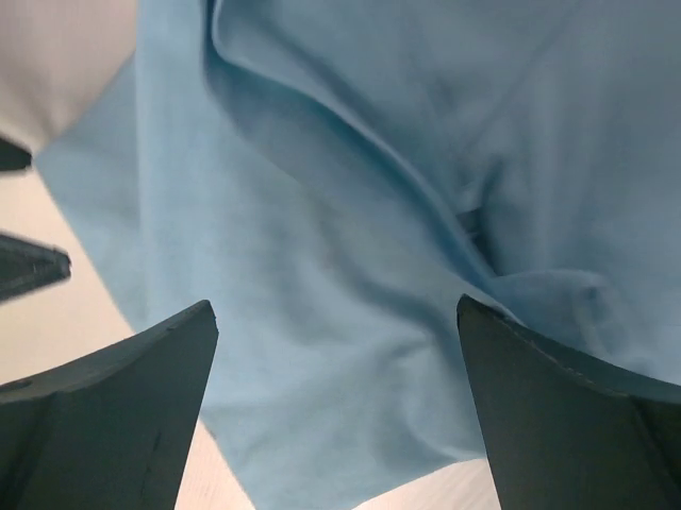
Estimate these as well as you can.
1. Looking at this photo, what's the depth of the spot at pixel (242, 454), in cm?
about 23.9 centimeters
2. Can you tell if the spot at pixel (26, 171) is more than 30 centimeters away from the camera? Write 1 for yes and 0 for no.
0
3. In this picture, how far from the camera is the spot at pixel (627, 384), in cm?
about 7.5 centimeters
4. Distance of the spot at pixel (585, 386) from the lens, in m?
about 0.074 meters
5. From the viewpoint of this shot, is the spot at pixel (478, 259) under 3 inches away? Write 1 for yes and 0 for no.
0
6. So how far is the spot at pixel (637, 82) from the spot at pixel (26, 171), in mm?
about 276 millimeters
